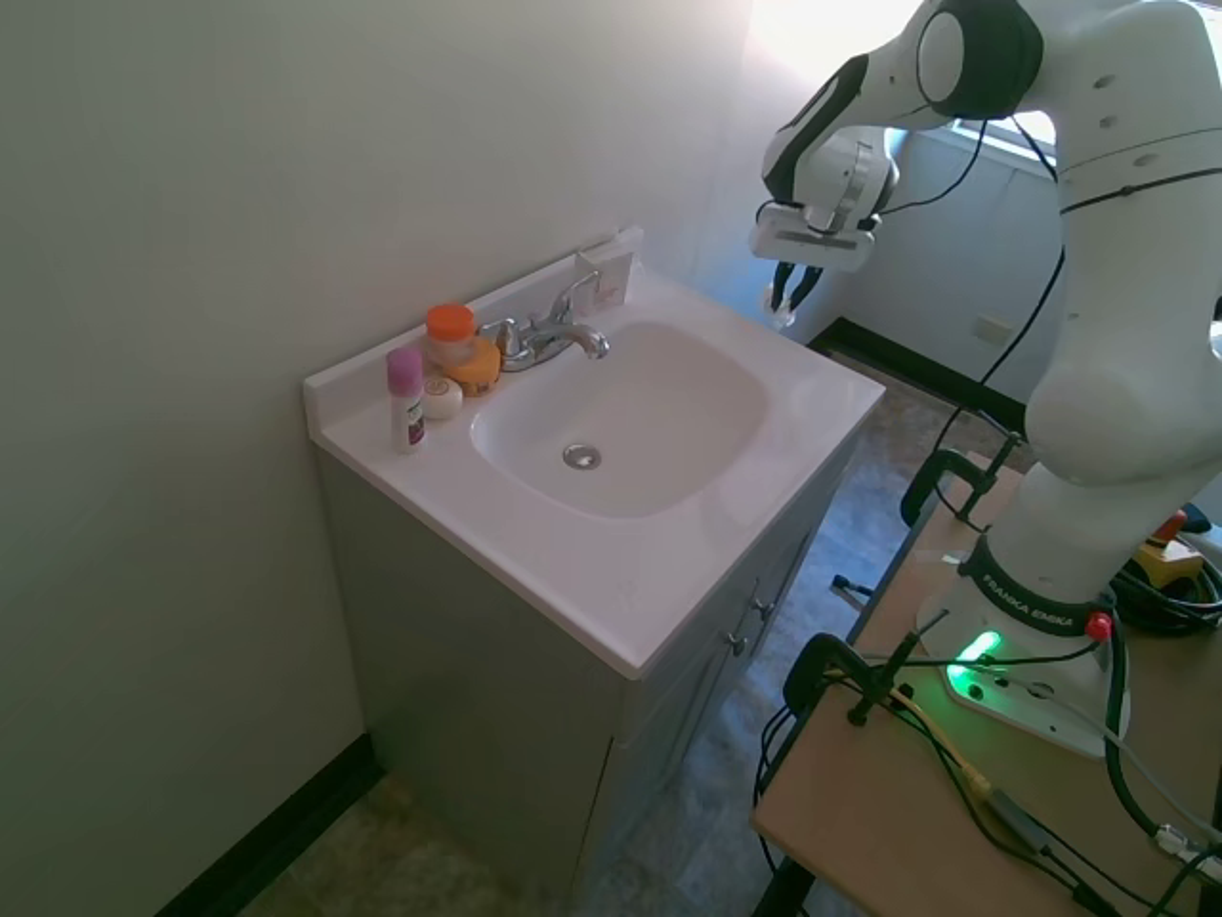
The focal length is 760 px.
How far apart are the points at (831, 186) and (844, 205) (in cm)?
3.8
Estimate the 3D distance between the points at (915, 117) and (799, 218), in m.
0.327
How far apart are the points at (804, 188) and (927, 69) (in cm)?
24.1
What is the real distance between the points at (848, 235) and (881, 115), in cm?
34.2
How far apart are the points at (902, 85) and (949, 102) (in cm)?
5.3
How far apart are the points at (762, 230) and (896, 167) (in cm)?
21.8
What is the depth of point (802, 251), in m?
1.197
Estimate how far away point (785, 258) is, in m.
1.205
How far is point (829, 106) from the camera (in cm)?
88.5
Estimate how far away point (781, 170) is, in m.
0.995
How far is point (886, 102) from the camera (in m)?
0.832
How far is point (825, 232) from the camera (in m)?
1.163
